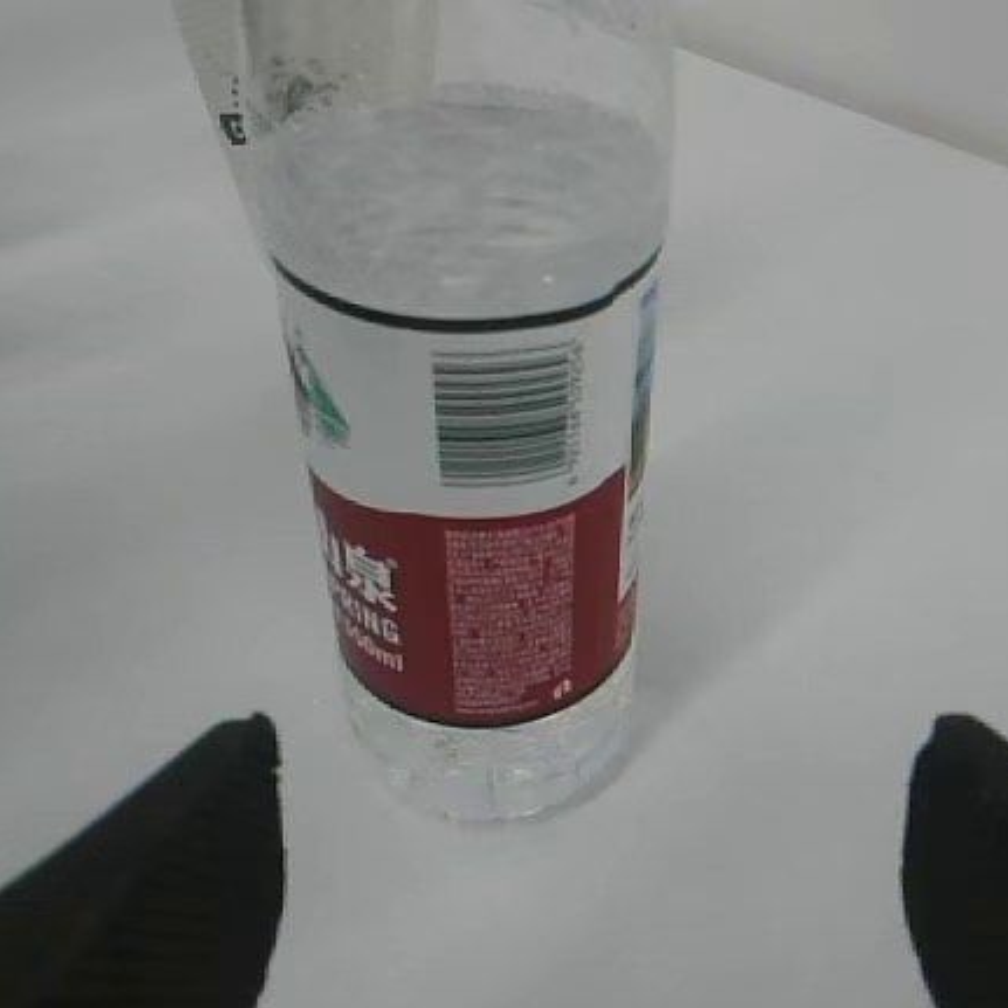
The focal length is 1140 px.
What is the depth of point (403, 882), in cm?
23.4
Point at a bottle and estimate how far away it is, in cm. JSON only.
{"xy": [461, 169], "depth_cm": 15.5}
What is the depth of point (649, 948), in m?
0.224
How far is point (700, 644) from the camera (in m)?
0.286
